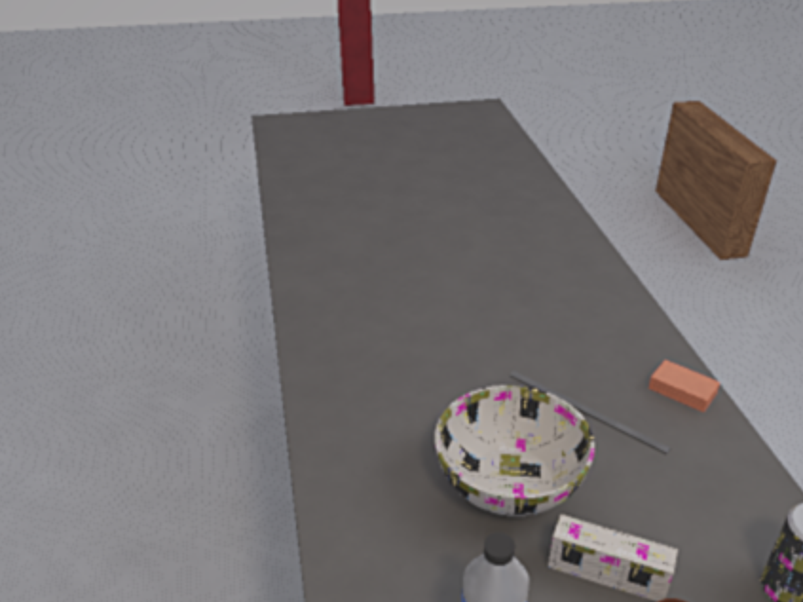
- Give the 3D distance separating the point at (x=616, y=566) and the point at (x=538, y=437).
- 9 inches
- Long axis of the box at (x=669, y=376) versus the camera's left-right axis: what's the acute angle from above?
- 39 deg
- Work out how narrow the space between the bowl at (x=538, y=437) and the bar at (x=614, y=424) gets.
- 4 inches
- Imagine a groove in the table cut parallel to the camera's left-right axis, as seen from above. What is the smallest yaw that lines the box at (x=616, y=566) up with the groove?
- 23 deg
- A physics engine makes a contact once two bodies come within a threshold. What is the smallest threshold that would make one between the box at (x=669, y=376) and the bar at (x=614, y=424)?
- 4 inches
